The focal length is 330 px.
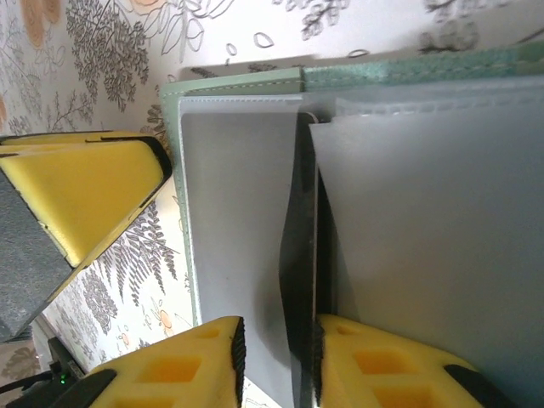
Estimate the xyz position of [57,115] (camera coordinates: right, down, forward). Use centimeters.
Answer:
(-14.7, -6.0, 22.2)

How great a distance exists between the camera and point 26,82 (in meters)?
0.25

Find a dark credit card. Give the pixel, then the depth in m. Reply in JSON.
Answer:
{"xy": [298, 255], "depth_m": 0.087}

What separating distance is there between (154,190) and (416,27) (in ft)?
0.30

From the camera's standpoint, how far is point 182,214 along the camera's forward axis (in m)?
0.14

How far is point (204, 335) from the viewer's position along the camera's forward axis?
3.08 inches

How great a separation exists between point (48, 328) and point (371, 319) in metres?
0.56

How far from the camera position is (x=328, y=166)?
0.249 feet

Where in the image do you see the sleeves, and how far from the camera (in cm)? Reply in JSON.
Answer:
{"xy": [238, 212], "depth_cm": 10.5}

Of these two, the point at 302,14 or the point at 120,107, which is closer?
the point at 302,14

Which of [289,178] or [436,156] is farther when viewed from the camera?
[289,178]

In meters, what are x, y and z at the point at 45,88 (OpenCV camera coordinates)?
(-0.158, -0.079, 0.226)

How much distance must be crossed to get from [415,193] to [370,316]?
1.27 inches

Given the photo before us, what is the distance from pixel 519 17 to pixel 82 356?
43.6cm

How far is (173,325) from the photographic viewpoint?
0.17m

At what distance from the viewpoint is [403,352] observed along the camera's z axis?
69mm

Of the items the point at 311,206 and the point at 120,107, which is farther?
the point at 120,107

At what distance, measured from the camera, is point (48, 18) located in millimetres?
193

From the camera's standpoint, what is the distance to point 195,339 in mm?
75
